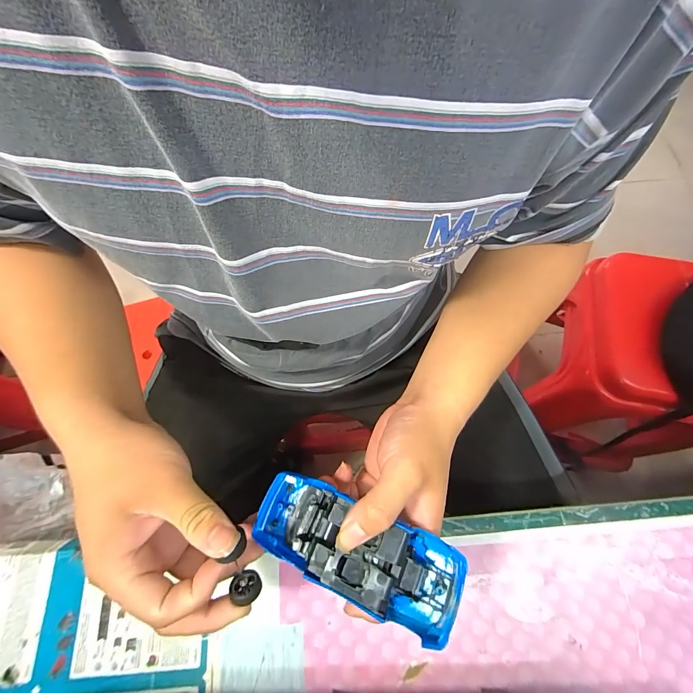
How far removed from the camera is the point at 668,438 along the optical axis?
0.718 metres

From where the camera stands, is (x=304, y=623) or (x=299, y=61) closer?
(x=299, y=61)

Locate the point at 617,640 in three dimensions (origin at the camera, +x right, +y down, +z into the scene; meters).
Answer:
(0.234, 0.254, 0.299)

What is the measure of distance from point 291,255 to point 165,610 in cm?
22.6

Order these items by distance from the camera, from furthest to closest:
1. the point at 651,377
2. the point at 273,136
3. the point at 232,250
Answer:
the point at 651,377 > the point at 232,250 > the point at 273,136

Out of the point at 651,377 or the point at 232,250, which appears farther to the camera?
the point at 651,377

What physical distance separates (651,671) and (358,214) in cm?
44.2

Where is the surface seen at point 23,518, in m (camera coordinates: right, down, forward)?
(-0.508, 0.271, 0.545)

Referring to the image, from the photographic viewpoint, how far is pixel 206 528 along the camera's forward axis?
203 mm

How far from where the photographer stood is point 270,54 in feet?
0.468

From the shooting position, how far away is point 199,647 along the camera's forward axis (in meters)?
0.306

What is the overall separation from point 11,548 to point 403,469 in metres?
0.408

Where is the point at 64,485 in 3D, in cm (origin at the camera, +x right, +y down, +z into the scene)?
(-48.7, 24.0, 59.9)

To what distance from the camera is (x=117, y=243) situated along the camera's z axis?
22.1cm

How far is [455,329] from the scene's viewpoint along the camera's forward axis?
0.307 m

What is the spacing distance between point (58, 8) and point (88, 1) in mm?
17

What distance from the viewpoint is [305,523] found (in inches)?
9.49

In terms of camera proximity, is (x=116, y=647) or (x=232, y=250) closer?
(x=232, y=250)

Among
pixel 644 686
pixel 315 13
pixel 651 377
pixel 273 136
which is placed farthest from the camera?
pixel 651 377

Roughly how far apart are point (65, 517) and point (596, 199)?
0.829m

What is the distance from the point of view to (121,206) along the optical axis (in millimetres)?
196

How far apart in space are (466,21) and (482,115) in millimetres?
38

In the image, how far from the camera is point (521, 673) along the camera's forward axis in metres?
0.291
